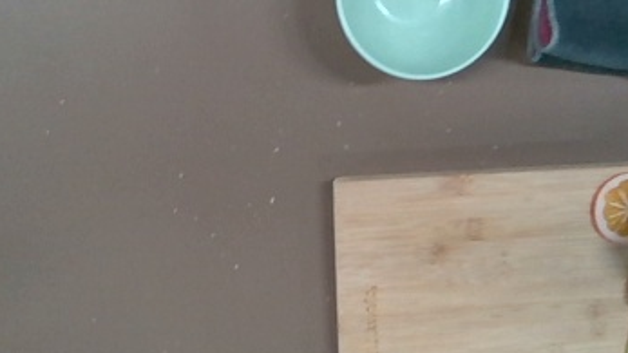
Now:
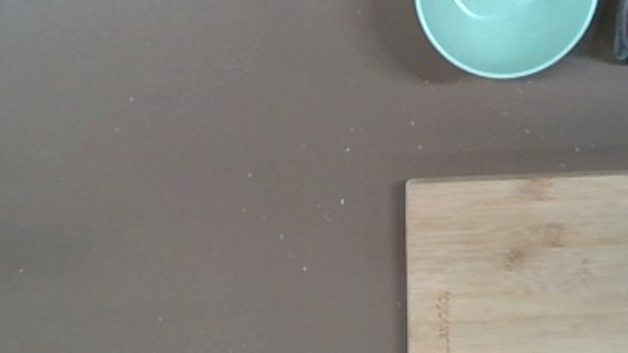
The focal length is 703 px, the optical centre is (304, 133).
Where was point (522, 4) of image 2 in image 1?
[440, 9]
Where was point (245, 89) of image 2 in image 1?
[175, 91]
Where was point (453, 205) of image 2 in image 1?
[378, 202]
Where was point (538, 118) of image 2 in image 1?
[458, 118]
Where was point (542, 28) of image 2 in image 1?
[458, 31]
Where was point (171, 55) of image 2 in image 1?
[101, 58]
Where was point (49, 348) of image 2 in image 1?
out of view
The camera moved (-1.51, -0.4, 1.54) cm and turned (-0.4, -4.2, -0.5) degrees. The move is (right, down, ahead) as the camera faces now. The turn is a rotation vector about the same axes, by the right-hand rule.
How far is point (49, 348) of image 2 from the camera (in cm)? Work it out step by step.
Match in image 1: out of view, so can't triangulate
Estimated depth ~ 57.6 cm
